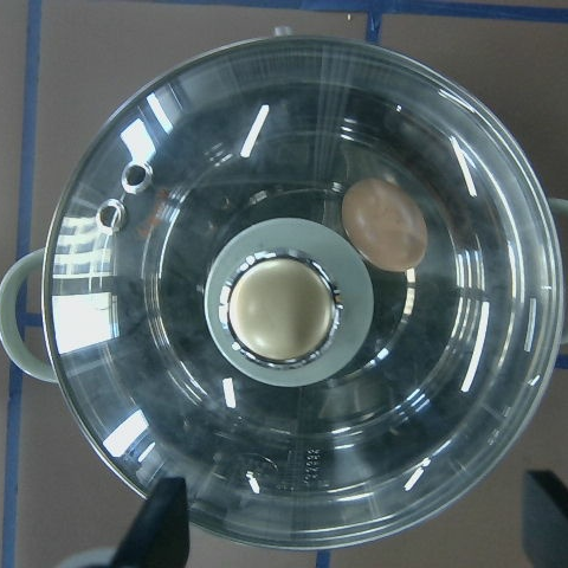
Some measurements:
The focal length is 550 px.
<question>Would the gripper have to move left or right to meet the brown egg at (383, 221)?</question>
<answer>Should be right.</answer>
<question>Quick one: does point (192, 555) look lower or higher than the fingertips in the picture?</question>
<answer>Point (192, 555) is lower in the picture.</answer>
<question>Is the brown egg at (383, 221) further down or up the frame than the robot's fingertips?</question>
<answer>In the frame, the brown egg at (383, 221) appears further up.</answer>
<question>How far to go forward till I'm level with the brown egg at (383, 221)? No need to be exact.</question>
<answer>That'd be 0.14 m.</answer>
